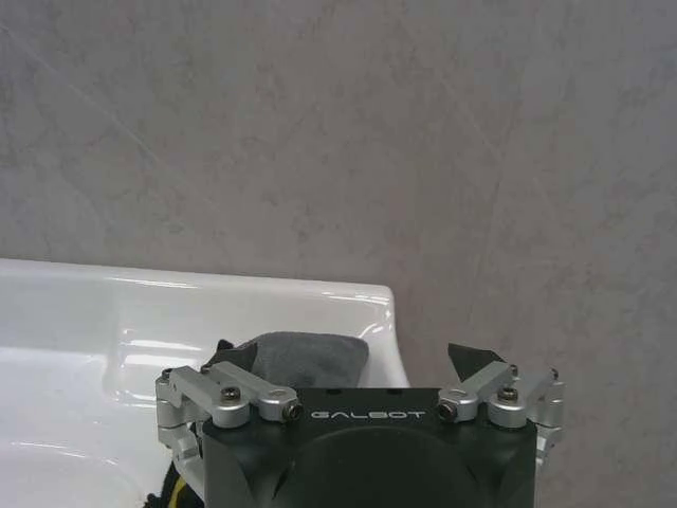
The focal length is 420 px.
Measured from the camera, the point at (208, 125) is 313 mm away.
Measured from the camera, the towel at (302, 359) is 277 mm away.
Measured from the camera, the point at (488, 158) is 333 mm away.
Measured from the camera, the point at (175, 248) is 345 mm away.
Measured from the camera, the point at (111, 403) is 296 mm away.
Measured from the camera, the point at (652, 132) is 334 mm away.
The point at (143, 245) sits 342 mm from the camera.
